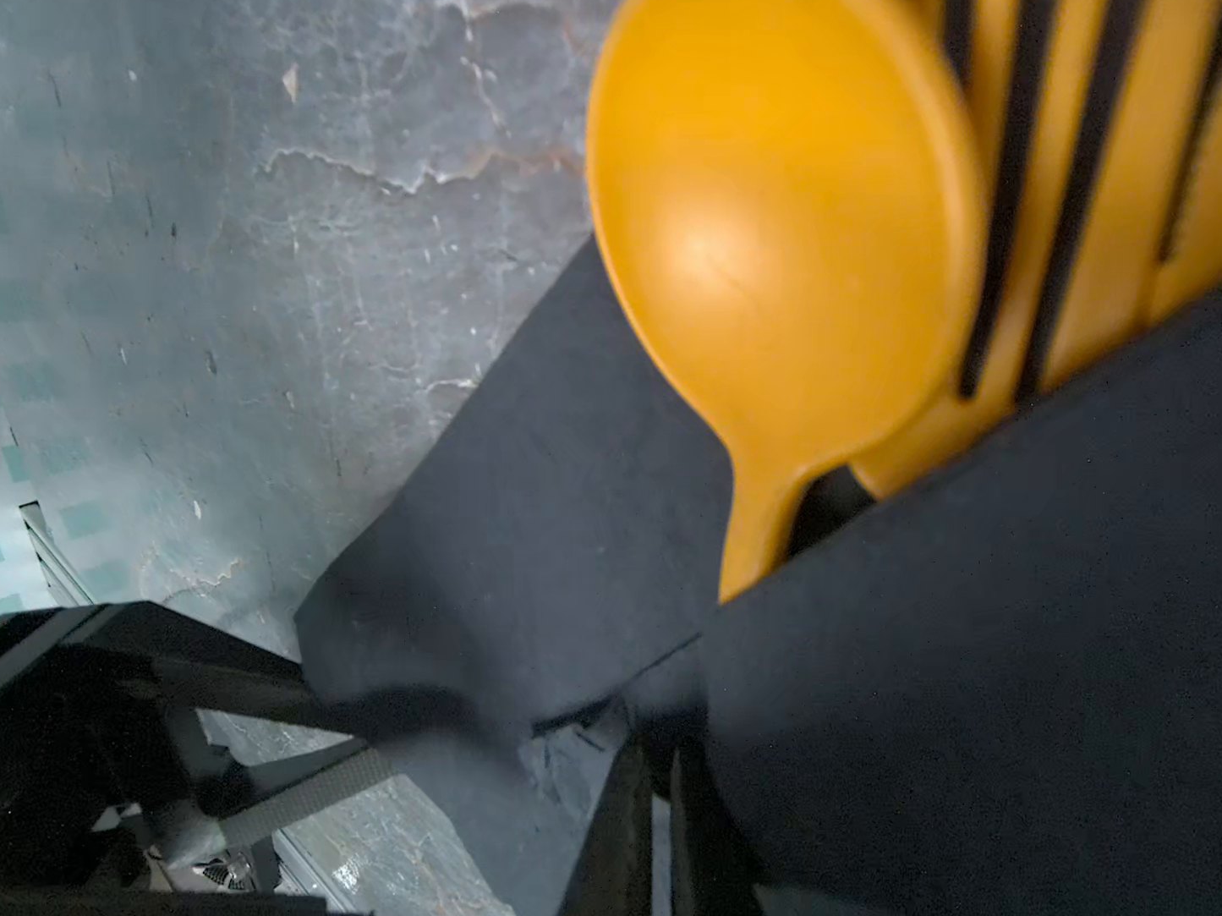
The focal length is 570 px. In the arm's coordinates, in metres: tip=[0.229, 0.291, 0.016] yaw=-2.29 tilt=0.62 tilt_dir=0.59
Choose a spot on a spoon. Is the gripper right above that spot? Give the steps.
Spoon: at (786, 171)
Spot straight below the gripper: (668, 770)
Offset right in the image ≈ 0.020 m
Offset up in the image ≈ 0.085 m
Image right, in the arm's axes = (cos(yaw), sin(yaw)) = (cos(-2.29), sin(-2.29)) = (-0.659, -0.752)
Image up, in the arm's axes = (-sin(yaw), cos(yaw)) = (0.752, -0.659)
Move = offset right × image right + offset up × image up = 0.020 × (-0.659, -0.752) + 0.085 × (0.752, -0.659) = (0.051, -0.071) m
Goal = tip + move = (0.229, 0.291) + (0.051, -0.071) = (0.280, 0.220) m
Length of the move = √(0.051² + (-0.071)²) = 0.087 m
Lined up (within 0.02 m)? 0.087 ≥ 0.02, so no
